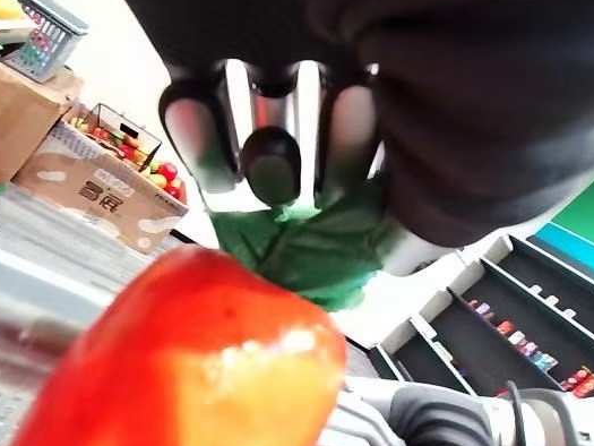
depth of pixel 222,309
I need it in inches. Approximately 3.6 in.
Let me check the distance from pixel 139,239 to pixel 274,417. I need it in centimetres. Approximately 123.9 cm.
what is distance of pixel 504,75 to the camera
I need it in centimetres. Approximately 4.7 cm.
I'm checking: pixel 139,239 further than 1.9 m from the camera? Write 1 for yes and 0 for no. 0
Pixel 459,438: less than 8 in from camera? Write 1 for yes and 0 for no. 1
